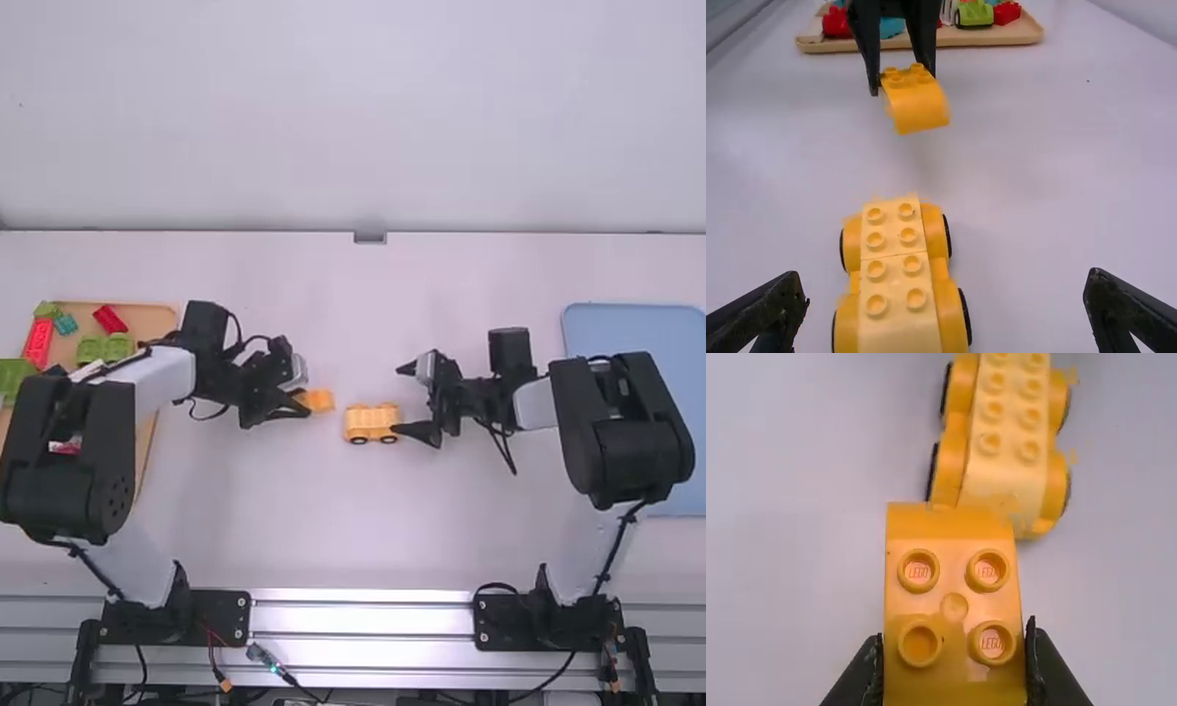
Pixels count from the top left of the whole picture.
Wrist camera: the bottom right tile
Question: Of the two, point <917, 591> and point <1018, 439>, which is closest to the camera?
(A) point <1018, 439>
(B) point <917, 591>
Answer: B

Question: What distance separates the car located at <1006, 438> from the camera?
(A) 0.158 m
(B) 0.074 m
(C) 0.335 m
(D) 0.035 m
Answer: A

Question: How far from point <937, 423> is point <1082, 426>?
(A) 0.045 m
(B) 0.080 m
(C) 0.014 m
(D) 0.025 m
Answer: B

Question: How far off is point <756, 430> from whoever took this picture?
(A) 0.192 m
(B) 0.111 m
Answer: A

